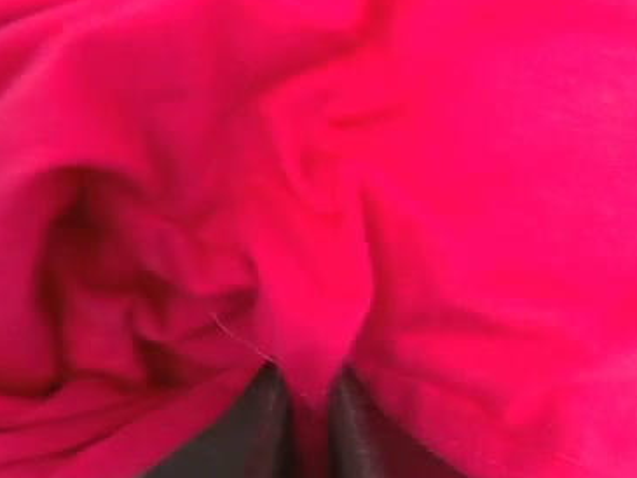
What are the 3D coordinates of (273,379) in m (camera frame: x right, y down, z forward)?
(-0.008, 0.026, 0.127)

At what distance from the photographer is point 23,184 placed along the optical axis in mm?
111

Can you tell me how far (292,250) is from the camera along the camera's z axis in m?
0.130

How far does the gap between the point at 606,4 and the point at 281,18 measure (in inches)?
2.34

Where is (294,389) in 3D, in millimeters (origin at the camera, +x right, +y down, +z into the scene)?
(-5, 28, 127)

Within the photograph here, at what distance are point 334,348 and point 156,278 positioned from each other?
0.037m

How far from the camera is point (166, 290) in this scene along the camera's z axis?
0.440ft

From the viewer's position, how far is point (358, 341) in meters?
0.135

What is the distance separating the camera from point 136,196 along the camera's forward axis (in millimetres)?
127

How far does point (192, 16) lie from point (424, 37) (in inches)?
1.69

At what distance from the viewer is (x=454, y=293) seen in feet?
0.438

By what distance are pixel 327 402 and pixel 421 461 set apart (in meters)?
0.040

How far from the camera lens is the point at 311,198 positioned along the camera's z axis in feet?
0.431

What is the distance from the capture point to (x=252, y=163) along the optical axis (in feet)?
0.430

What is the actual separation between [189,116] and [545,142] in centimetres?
6.7

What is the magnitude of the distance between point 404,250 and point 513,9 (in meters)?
0.048

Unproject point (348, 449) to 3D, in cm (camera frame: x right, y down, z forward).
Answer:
(0.4, 3.0, 9.5)

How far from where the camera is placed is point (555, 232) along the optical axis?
0.137 m
